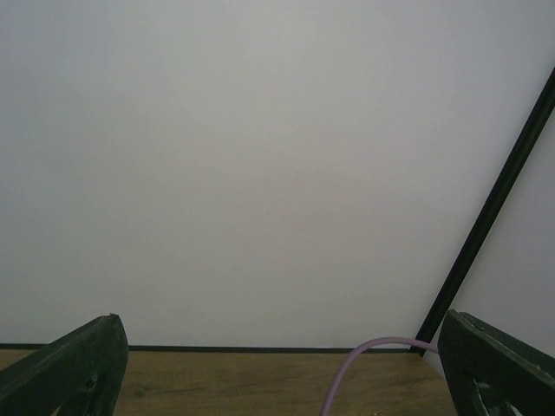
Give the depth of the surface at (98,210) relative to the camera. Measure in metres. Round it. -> Somewhere near 0.52 metres.
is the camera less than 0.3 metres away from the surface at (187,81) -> no
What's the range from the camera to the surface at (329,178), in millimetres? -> I'd estimate 663 millimetres.
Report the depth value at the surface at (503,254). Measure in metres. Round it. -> I'd say 0.85 metres.
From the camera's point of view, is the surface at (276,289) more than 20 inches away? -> yes
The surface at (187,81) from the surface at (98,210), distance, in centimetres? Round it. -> Around 24 centimetres, point to point.
